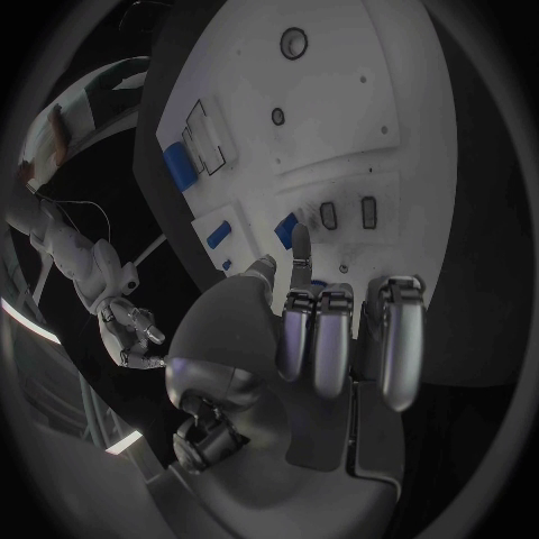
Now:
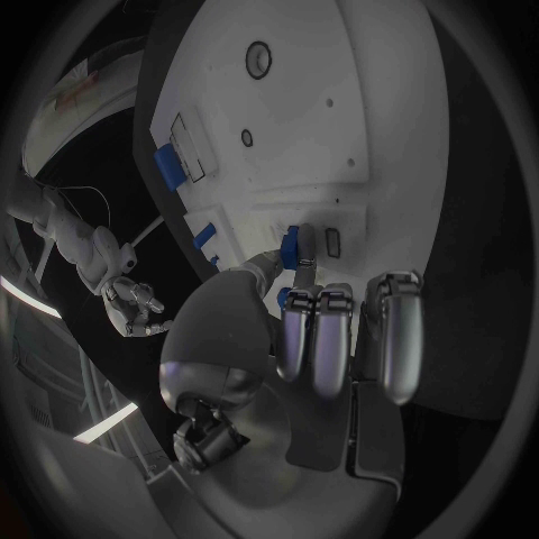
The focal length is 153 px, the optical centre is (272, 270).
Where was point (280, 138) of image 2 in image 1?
[315, 113]
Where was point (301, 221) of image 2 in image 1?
[335, 196]
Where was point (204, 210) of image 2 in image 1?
[217, 209]
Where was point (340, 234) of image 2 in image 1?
[377, 202]
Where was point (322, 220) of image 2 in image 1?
[358, 190]
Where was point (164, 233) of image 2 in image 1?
[166, 254]
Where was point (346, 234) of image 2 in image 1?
[382, 200]
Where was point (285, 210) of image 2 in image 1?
[318, 186]
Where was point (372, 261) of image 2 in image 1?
[404, 227]
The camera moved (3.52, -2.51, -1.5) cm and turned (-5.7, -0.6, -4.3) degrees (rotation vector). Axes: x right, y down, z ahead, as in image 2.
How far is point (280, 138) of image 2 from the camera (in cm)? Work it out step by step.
Match in image 1: (315, 113)
Lens distortion: too large to triangulate
Depth: about 9.5 cm
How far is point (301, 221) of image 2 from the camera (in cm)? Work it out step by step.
Match in image 1: (335, 196)
Lens distortion: too large to triangulate
Depth: about 12.9 cm
